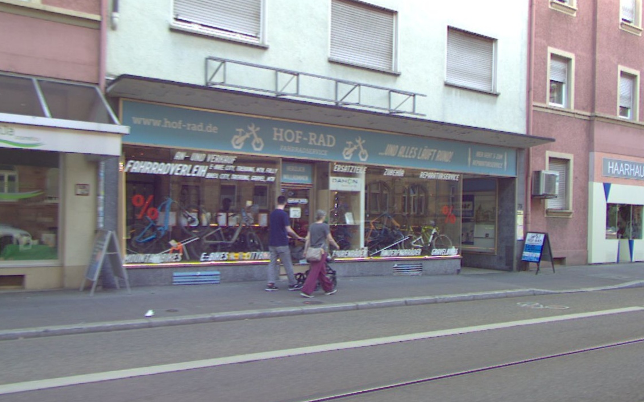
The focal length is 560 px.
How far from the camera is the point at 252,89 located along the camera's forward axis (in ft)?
39.7

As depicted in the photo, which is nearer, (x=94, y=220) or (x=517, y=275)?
(x=94, y=220)

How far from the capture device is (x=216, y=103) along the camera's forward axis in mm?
11509

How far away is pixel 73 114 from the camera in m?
8.49

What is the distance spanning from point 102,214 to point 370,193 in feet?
45.3

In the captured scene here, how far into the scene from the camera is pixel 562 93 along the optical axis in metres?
19.9

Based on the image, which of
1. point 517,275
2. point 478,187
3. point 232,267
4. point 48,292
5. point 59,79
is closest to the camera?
point 48,292

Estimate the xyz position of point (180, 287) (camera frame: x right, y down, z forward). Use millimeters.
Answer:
(-2630, 1532, 10116)

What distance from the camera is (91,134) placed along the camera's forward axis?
8.64 meters

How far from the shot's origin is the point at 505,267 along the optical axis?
681 inches

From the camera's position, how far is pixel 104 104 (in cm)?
920

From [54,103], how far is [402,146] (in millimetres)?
8775

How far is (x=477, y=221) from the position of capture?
747 inches

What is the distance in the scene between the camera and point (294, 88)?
464 inches

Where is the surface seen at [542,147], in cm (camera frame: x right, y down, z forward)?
(695, -162, 1897)

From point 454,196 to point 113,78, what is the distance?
43.6 feet

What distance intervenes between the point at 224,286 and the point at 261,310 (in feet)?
6.22

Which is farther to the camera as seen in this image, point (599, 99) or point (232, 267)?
point (599, 99)

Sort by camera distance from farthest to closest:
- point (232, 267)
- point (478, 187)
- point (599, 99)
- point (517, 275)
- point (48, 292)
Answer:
point (599, 99)
point (478, 187)
point (517, 275)
point (232, 267)
point (48, 292)

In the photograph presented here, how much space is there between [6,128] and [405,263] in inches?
404

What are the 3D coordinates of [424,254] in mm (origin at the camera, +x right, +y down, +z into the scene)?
(2713, 1375, 15470)

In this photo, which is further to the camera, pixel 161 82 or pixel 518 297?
pixel 518 297

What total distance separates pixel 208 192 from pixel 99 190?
30.9 feet
